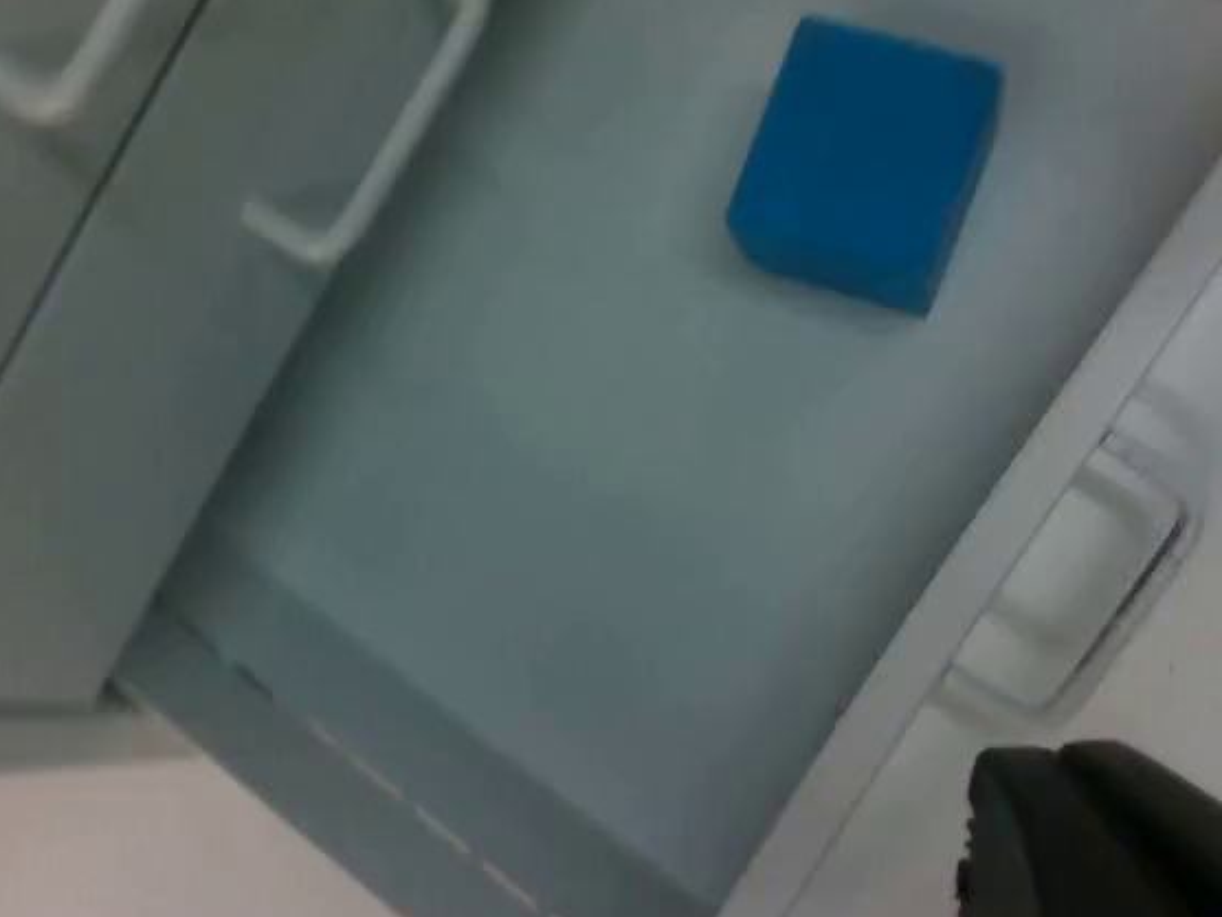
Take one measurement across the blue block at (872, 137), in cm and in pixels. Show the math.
Real size ≈ 6.5 cm
Edge pixels: (823, 288), (906, 37)
Size in pixels = sqrt((906 - 823)^2 + (288 - 37)^2) = 264 px
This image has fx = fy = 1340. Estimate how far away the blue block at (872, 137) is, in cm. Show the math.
Distance = focal length * real size / size in pixels = 1340 * 6.5 / 264 = 33.0 cm
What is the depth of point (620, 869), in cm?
36.5
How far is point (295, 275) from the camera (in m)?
0.318
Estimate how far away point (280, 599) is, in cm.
41.3
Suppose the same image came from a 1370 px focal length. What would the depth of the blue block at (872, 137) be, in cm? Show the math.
Distance = focal length * real size / size in pixels = 1370 * 6.5 / 264 = 33.7 cm
